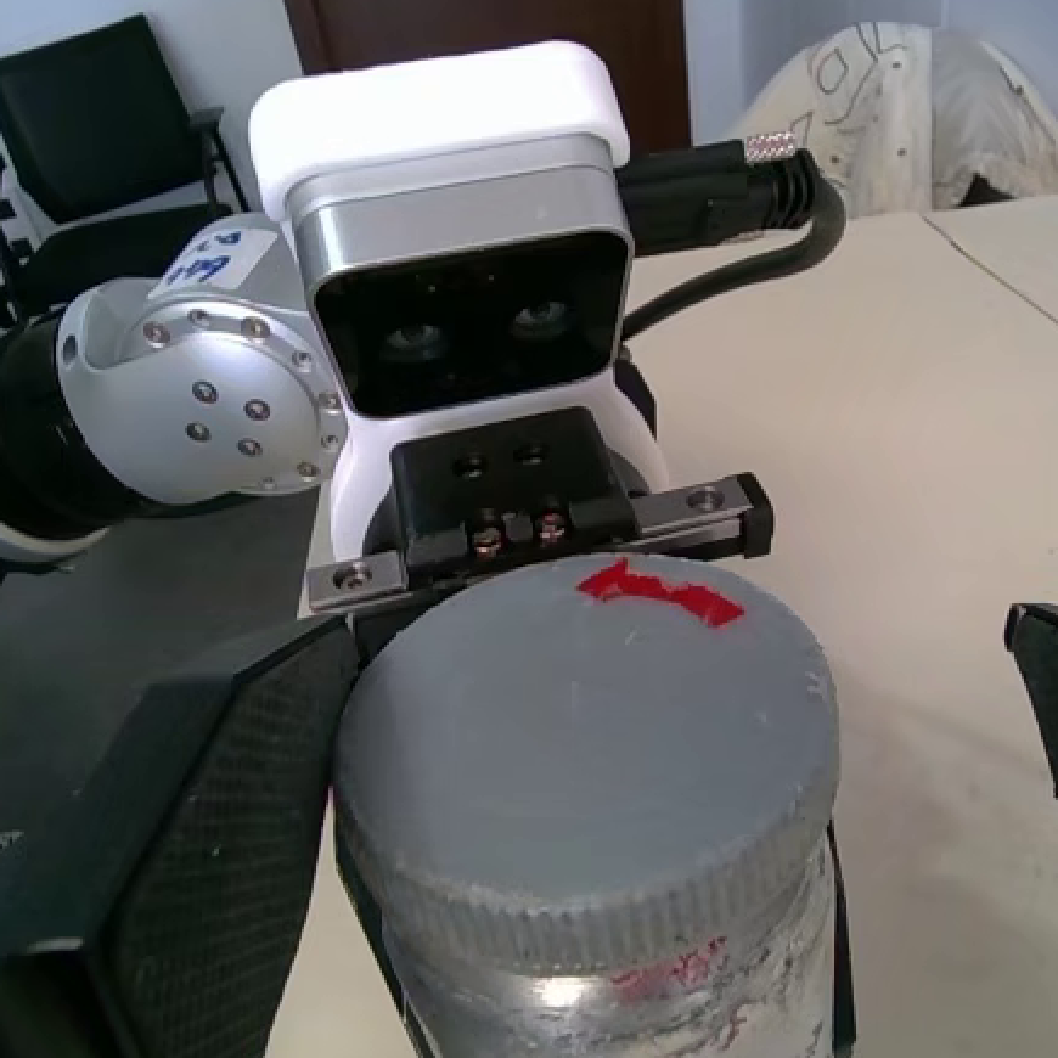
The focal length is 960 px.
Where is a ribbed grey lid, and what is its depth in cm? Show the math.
Pixel: (584, 779)
Edge pixels: (336, 763), (837, 763)
Apparent size = 837 − 336 = 501 px
Actual size ≈ 4.6 cm
Distance from the camera = focal length × actual size / apparent size = 960 × 4.6 / 501 = 8.8 cm
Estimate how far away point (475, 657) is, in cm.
9.8
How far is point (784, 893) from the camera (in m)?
0.083
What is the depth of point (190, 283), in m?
0.214
